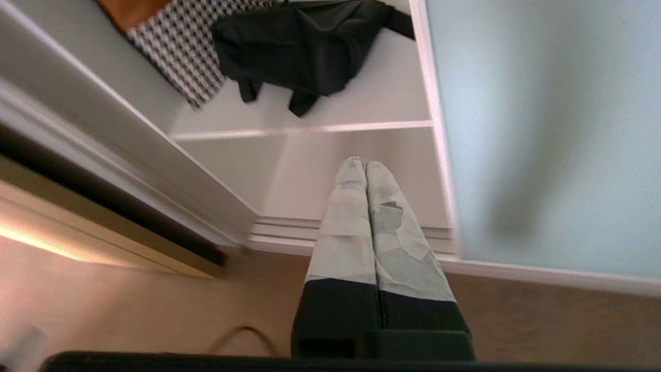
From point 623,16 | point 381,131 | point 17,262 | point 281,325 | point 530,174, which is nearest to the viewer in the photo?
point 623,16

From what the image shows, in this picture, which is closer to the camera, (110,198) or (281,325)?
(110,198)

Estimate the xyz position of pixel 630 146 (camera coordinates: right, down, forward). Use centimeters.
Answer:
(36.5, -4.8, 40.0)

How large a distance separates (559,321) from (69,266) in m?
1.850

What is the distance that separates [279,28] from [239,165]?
1.601 feet

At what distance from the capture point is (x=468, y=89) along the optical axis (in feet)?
1.260

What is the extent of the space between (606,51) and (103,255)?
145.6 cm

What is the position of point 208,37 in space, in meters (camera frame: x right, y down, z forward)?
(-0.274, -0.333, 0.743)

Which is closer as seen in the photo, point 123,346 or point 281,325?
point 281,325

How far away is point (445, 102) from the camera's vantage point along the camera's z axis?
0.409 meters

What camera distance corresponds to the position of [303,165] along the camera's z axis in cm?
121.8

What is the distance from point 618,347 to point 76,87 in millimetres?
1293

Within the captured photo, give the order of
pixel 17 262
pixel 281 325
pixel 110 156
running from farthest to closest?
pixel 17 262
pixel 281 325
pixel 110 156

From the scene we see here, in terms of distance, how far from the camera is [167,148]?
0.826m

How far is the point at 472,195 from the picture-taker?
0.575 m

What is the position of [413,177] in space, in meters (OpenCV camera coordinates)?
(0.257, -0.027, 1.039)

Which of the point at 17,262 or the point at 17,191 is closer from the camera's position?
the point at 17,191

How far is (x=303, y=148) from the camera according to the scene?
125.9 centimetres

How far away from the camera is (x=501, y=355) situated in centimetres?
80.1

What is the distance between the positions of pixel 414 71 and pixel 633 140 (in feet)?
1.160

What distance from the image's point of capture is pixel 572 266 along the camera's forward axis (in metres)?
0.725

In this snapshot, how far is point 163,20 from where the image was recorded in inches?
26.34

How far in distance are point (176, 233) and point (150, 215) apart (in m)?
0.130
